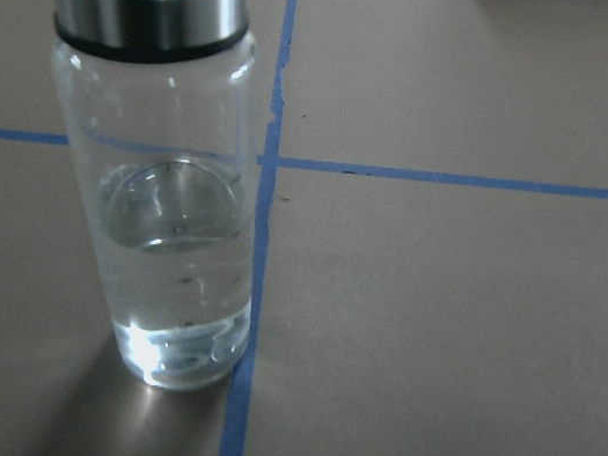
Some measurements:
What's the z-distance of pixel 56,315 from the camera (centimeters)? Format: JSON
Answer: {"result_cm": 25}
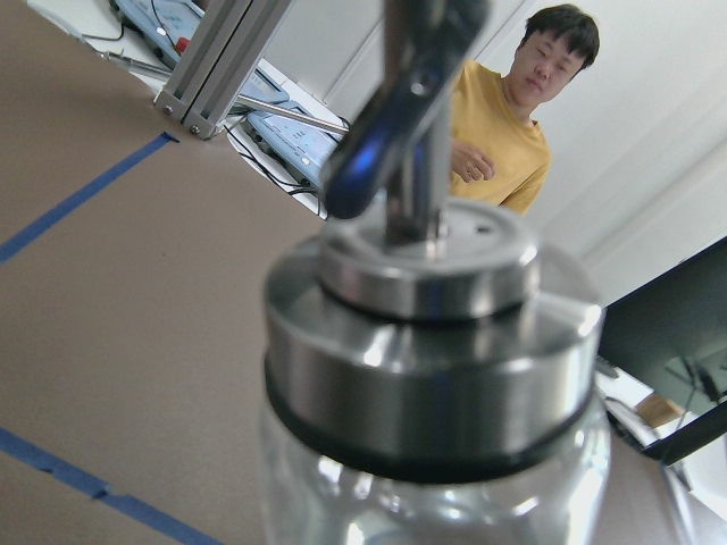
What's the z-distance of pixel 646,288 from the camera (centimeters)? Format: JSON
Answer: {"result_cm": 74}
